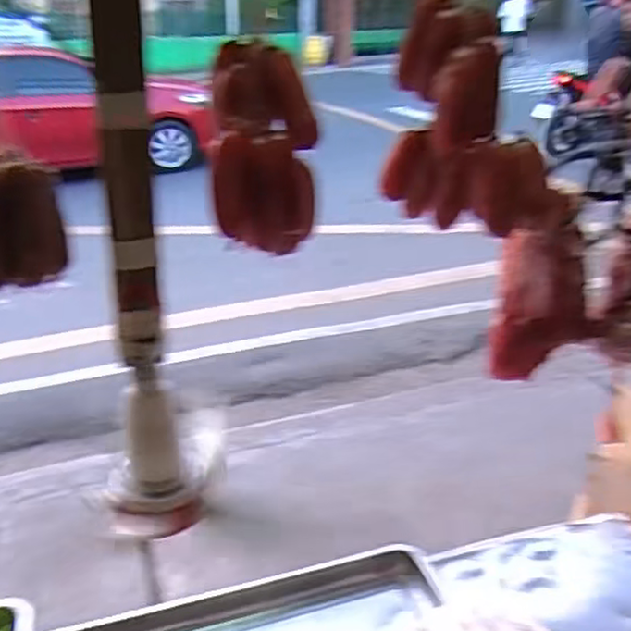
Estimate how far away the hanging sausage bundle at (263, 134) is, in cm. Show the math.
Opposite edges: (265, 42), (261, 251)
Actual span: about 16.0 cm
Apparent span = sqrt((265 - 261)^2 + (251 - 42)^2) = 209 px
Focal length: about 670 px
Distance from the camera = focal length * actual span / apparent span = 670 * 16.0 / 209 = 51.3 cm
